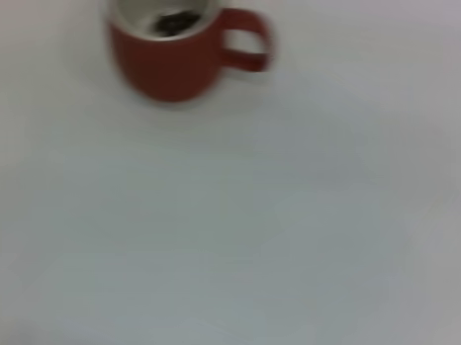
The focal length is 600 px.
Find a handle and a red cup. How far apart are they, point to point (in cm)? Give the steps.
Handle: at (236, 19), depth ≈ 44.1 cm
Red cup: at (173, 68), depth ≈ 43.3 cm
Difference across the image ≈ 6.0 cm
Depth difference = 44.1 - 43.3 = 0.8 cm
Total distance = √(difference across the image² + depth difference²) = √(6.0² + 0.8²) = 6.1 cm
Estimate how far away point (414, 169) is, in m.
0.47
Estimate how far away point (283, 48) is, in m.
0.50
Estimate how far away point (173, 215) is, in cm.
47.0
